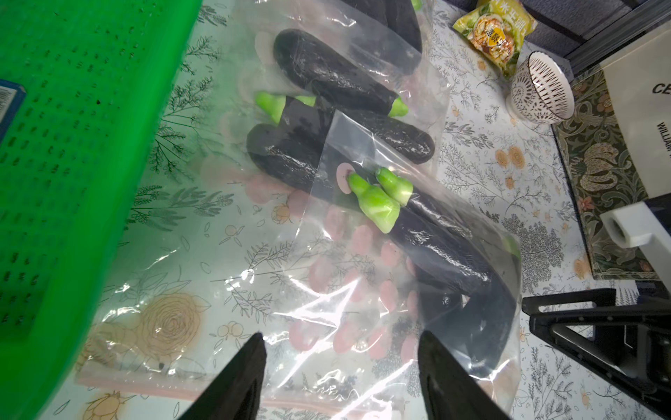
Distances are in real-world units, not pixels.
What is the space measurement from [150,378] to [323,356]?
129 mm

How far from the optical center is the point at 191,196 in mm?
202

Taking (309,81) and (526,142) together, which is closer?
(309,81)

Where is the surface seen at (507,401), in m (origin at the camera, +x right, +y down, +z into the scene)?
(0.198, 0.213, 0.277)

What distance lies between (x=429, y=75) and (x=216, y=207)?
13.44 inches

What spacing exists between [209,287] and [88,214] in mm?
109

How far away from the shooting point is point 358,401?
0.707 ft

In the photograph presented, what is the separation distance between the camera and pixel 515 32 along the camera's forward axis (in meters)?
0.39

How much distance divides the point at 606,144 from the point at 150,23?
65.1 centimetres

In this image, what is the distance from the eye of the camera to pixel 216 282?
0.640 ft

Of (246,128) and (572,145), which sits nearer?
(246,128)

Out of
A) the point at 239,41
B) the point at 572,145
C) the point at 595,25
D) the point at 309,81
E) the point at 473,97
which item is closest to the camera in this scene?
the point at 309,81

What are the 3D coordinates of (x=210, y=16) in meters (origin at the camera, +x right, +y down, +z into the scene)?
(-0.133, -0.186, 0.244)

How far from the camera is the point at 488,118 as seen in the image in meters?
0.39

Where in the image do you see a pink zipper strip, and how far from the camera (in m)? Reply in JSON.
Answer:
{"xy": [126, 387], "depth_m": 0.161}

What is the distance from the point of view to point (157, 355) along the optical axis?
171mm

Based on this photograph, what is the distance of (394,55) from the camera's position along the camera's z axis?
0.29 metres

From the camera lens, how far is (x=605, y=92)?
393 mm
